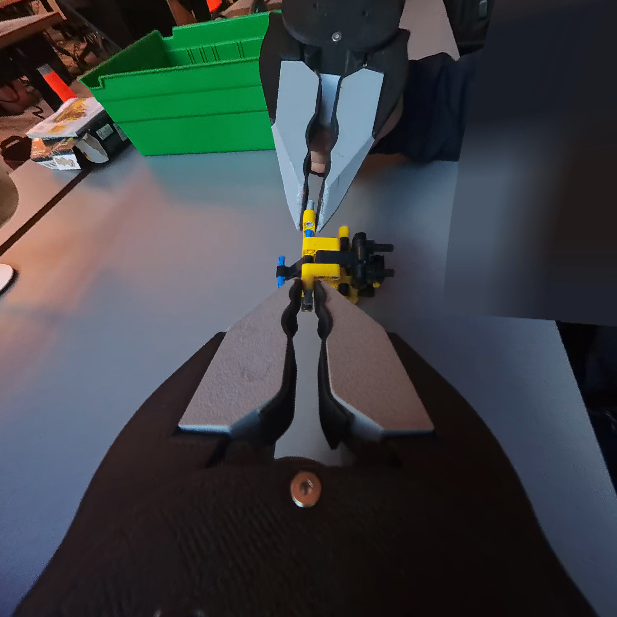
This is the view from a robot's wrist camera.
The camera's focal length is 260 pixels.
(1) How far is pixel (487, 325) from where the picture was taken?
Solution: It's roughly 7.5in from the lens.
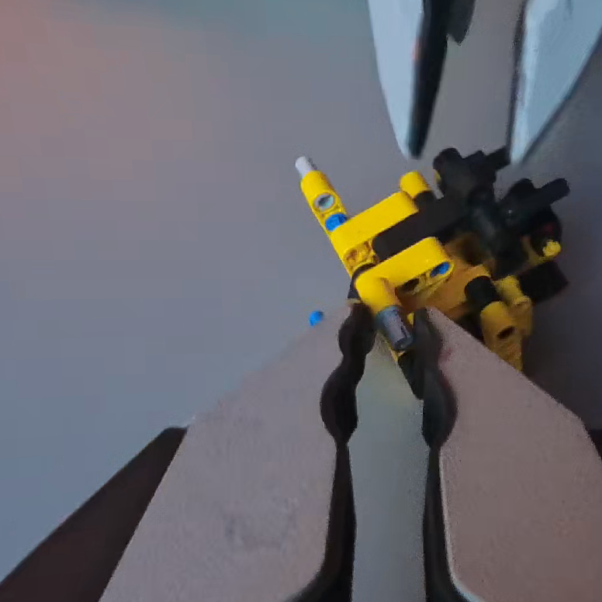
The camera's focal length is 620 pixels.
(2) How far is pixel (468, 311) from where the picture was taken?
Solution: It's roughly 6.0in from the lens.
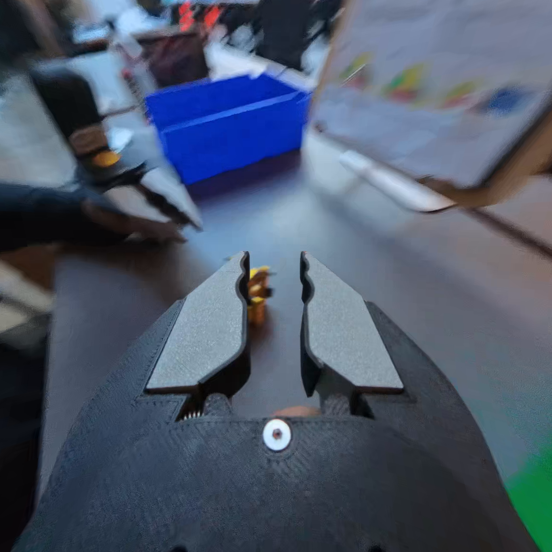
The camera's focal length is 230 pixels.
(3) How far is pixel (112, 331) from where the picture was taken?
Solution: It's roughly 10.8in from the lens.
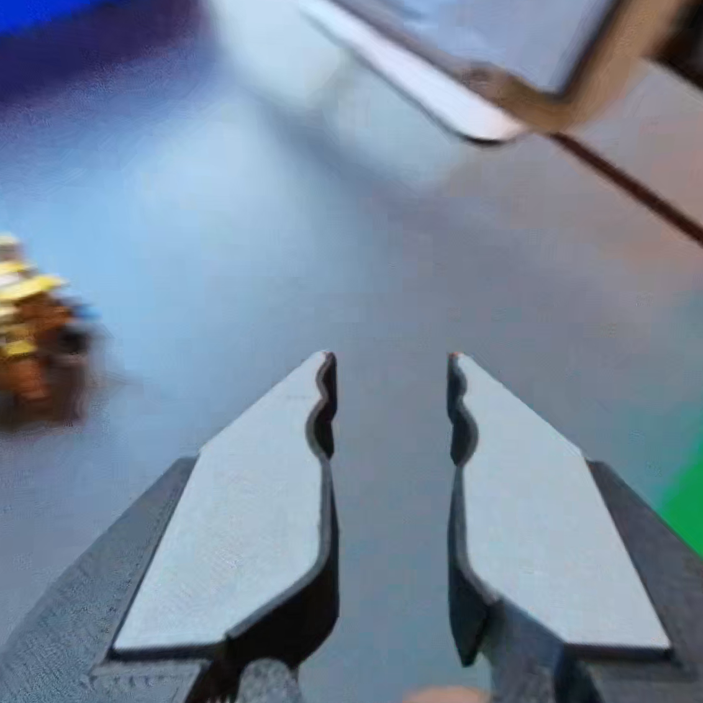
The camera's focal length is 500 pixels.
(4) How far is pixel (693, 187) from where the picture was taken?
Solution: It's roughly 15.5in from the lens.
